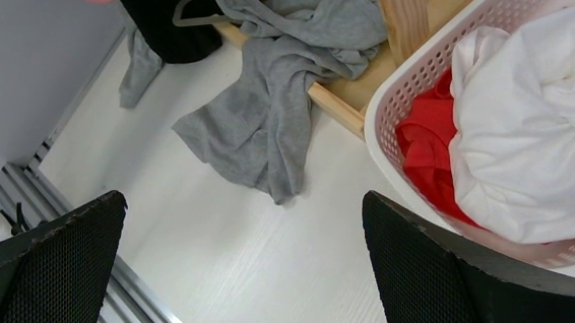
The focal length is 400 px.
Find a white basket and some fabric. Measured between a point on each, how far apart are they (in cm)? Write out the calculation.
White basket: pixel (511, 2), depth ≈ 42.8 cm
Fabric: pixel (513, 83), depth ≈ 31.6 cm
Offset across the image ≈ 12.8 cm
Depth offset = 42.8 - 31.6 = 11.2 cm
Total distance = √(offset across the image² + depth offset²) = √(12.8² + 11.2²) = 17.0 cm
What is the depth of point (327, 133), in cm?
52.9
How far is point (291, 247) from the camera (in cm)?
49.6
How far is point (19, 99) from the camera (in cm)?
78.5
